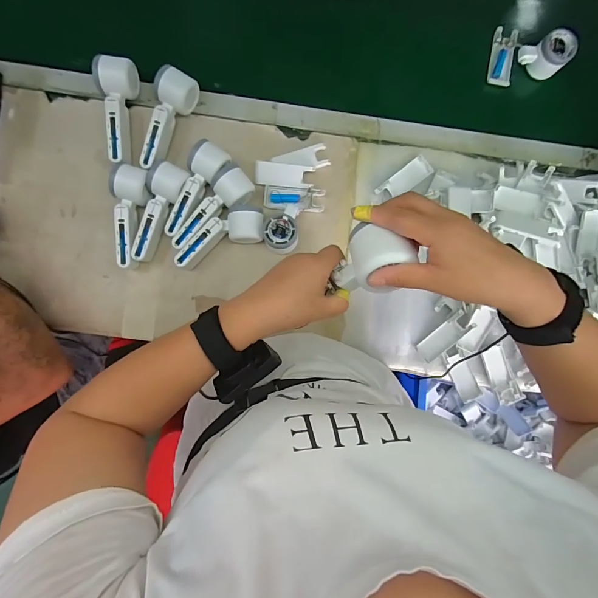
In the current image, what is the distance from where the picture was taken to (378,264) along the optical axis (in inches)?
11.96

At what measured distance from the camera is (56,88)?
57.3 centimetres

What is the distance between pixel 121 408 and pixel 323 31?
64.8cm

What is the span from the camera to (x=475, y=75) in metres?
0.609

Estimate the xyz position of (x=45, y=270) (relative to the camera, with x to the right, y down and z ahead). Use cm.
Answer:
(-43.3, -4.9, 58.3)

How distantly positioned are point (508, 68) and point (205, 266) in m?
0.638

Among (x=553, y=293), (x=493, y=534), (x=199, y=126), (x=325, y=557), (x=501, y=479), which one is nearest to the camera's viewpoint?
(x=325, y=557)

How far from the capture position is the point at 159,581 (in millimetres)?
170

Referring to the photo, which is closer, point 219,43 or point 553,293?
point 553,293

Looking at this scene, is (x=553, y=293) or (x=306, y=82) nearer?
(x=553, y=293)

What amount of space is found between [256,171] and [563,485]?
1.851ft

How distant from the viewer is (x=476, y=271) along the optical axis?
0.897 feet

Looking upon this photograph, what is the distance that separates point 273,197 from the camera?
0.589 meters

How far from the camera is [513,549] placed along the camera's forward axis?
0.201 meters

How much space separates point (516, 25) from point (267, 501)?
81.3 cm

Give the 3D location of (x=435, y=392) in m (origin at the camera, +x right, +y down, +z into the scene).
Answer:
(0.318, 0.217, 0.794)

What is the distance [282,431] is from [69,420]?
0.182 metres

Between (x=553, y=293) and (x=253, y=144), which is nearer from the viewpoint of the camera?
(x=553, y=293)

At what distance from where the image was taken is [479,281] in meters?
0.275

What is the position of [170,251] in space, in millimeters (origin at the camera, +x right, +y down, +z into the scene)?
(-223, -83, 591)

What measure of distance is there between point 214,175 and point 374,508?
520mm

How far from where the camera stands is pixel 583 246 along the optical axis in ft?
1.874

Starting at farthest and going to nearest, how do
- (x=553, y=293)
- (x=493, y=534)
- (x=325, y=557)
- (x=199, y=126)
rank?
(x=199, y=126) → (x=553, y=293) → (x=493, y=534) → (x=325, y=557)
